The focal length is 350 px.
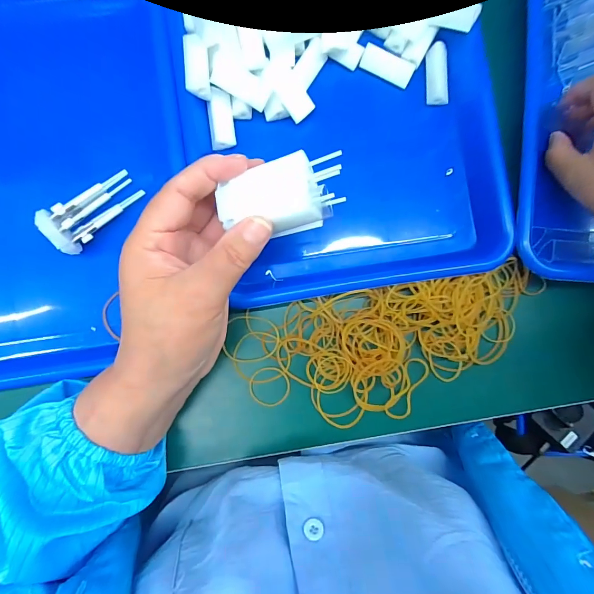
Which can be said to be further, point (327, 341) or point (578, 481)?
point (578, 481)

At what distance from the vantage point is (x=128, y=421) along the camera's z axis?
0.21 metres

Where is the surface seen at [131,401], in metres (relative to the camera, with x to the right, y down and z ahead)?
(-0.095, 0.060, 0.202)

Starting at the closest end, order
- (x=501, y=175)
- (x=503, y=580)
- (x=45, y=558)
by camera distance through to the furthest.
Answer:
(x=503, y=580) < (x=45, y=558) < (x=501, y=175)

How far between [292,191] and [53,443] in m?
0.20

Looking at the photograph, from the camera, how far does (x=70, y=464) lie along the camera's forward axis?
205mm

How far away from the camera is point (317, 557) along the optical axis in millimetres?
207

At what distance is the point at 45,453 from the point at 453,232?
12.92 inches

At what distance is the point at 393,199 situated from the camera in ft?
1.01

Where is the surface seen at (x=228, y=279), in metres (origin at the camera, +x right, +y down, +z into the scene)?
(-0.038, -0.009, 0.192)

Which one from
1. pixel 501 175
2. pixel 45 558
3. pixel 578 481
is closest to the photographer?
pixel 45 558

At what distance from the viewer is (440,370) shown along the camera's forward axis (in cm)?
29.8

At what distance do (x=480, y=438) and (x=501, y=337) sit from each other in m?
0.09

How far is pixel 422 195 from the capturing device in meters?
0.31

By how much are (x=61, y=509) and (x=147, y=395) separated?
9.4cm

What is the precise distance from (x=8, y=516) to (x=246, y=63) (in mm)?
339

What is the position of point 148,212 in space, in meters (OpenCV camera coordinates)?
(-0.081, -0.046, 0.190)

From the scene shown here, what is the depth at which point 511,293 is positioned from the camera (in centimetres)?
30.4

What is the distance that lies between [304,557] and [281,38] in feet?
1.22

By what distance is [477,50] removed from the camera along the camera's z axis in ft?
0.92

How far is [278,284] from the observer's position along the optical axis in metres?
0.29

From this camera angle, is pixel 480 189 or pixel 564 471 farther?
pixel 564 471

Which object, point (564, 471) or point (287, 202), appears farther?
point (564, 471)
